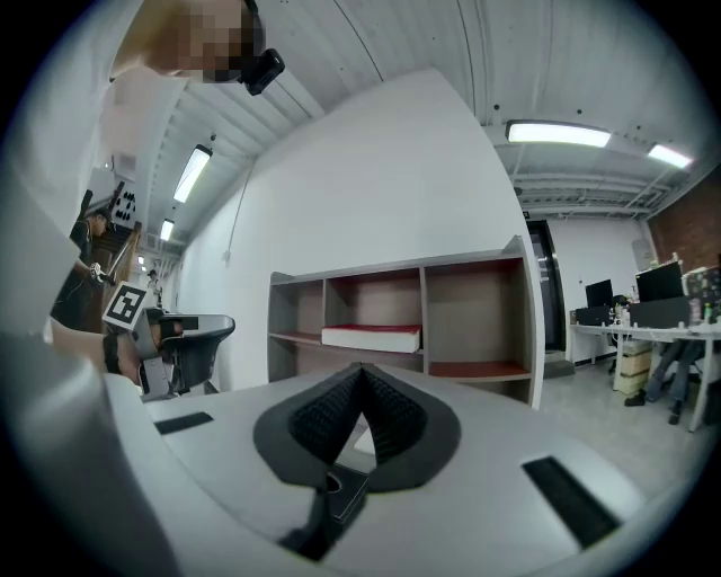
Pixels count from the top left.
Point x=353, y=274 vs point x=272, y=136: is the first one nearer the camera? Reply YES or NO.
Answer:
YES
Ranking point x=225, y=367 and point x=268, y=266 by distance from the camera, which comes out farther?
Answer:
Point x=225, y=367 is deeper.
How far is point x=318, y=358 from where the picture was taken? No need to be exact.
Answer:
That's 66 cm.
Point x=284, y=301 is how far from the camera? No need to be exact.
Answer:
Depth: 73 cm.
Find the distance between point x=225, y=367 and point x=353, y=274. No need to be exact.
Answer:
It comes to 144 cm.
